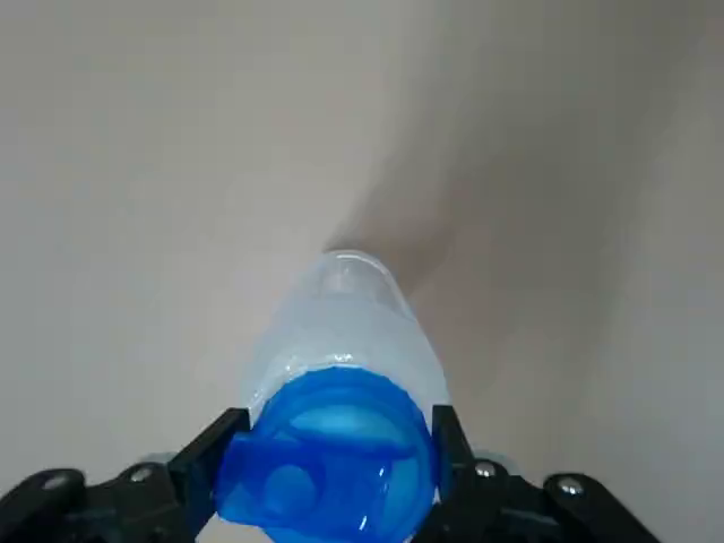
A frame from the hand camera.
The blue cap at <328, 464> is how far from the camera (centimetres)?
About 12.9 centimetres
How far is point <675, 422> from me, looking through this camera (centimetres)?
About 36.5 centimetres
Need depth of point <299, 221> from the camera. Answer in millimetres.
About 335 millimetres
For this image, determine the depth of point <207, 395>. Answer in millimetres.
About 358 millimetres
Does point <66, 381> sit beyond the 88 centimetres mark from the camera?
No
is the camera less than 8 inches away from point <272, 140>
No
